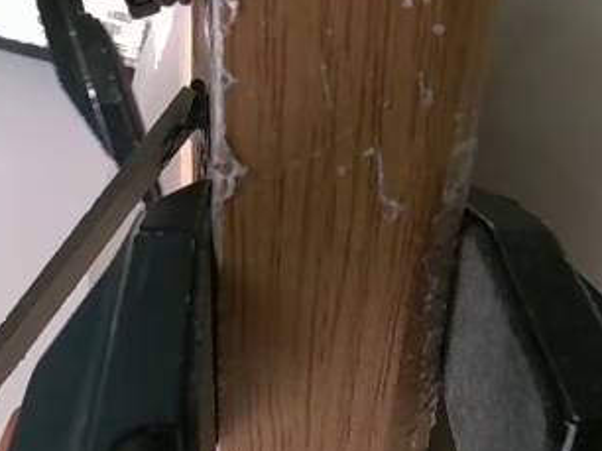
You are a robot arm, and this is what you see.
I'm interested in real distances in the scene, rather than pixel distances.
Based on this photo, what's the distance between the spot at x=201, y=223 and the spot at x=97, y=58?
Roughly 5.0 inches

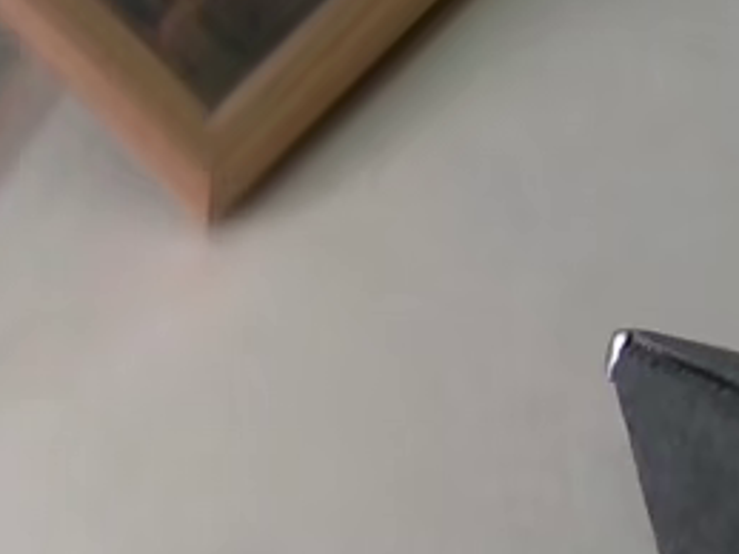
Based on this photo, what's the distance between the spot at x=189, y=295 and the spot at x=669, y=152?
Roughly 3.7 inches

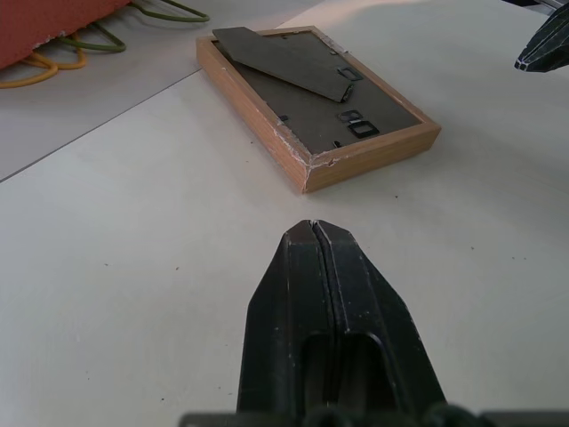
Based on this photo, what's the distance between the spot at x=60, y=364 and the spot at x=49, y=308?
Roughly 1.1 inches

